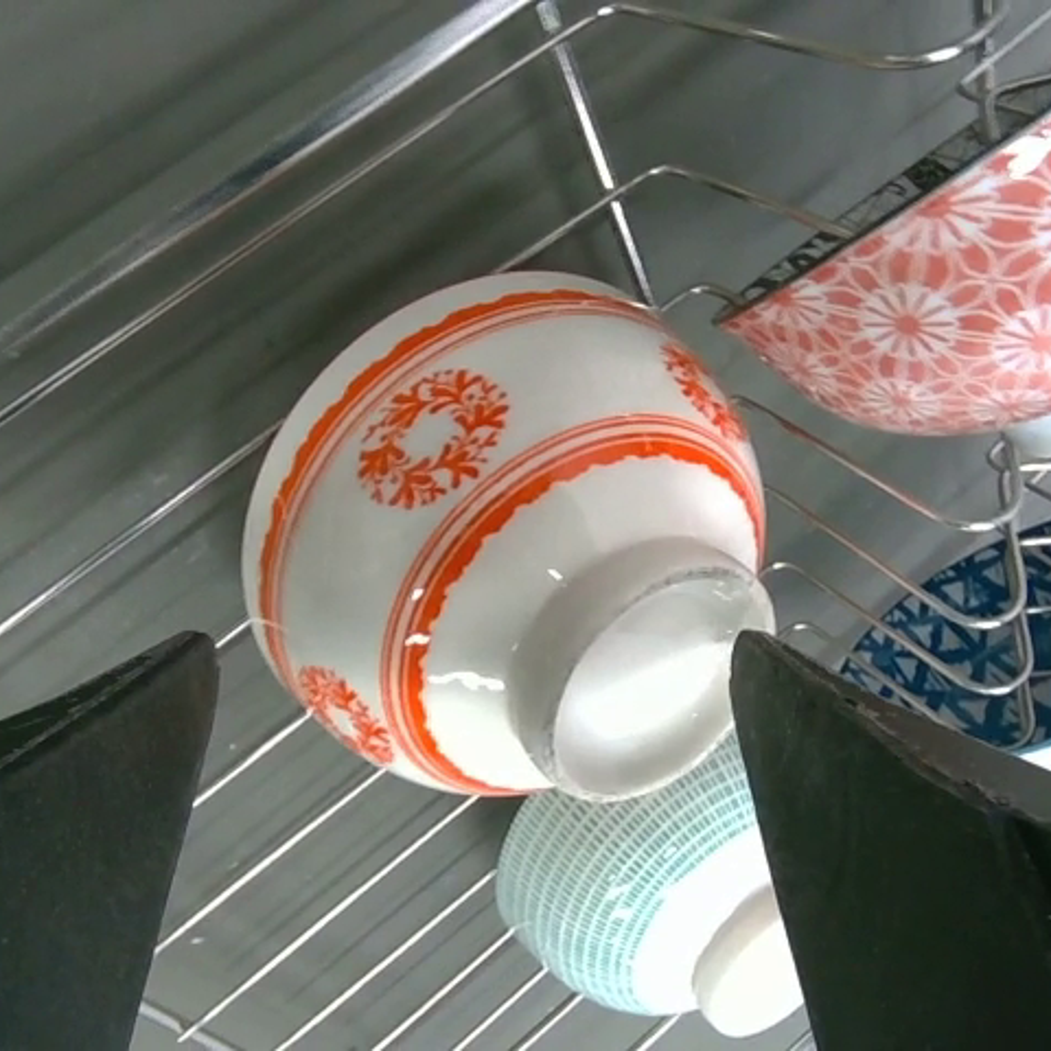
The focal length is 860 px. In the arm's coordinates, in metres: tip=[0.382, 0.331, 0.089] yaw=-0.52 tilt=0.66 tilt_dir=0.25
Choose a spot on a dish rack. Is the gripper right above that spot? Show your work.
Dish rack: pixel (349, 121)
Spot straight below the gripper: (471, 649)
Gap right in the picture ≈ 0.008 m (measured parallel to the ground, though from here the point appears left of the landing spot)
Gap up in the picture ≈ 0.083 m
Picture right, in the arm's axes = (cos(yaw), sin(yaw)) = (cos(-0.52), sin(-0.52)) = (0.868, -0.497)
Picture up, in the arm's axes = (-sin(yaw), cos(yaw)) = (0.497, 0.868)
Move = gap right * picture right + gap up * picture up = 0.008 * (0.868, -0.497) + 0.083 * (0.497, 0.868) = (0.048, 0.068) m
Target = tip + move = (0.382, 0.331) + (0.048, 0.068) = (0.430, 0.399) m
Distance to move = sqrt(0.048^2 + 0.068^2) = 0.083 m
Lined up (within 0.02 m)? 0.083 >= 0.02, so no
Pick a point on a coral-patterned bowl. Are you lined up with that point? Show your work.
Coral-patterned bowl: pixel (1021, 305)
Spot straight below the gripper: (471, 649)
Gap right in the picture ≈ 0.066 m
Gap up in the picture ≈ 0.060 m
Picture right, in the arm's axes = (cos(yaw), sin(yaw)) = (cos(-0.52), sin(-0.52)) = (0.868, -0.497)
Picture up, in the arm's axes = (-sin(yaw), cos(yaw)) = (0.497, 0.868)
Move = gap right * picture right + gap up * picture up = 0.066 * (0.868, -0.497) + 0.060 * (0.497, 0.868) = (0.087, 0.019) m
Target = tip + move = (0.382, 0.331) + (0.087, 0.019) = (0.469, 0.350) m
Distance to move = sqrt(0.087^2 + 0.019^2) = 0.089 m
Lined up (within 0.02 m)? 0.089 >= 0.02, so no
